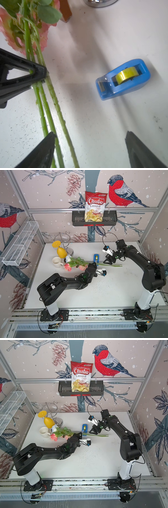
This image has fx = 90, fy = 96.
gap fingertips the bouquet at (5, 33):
0.192 m
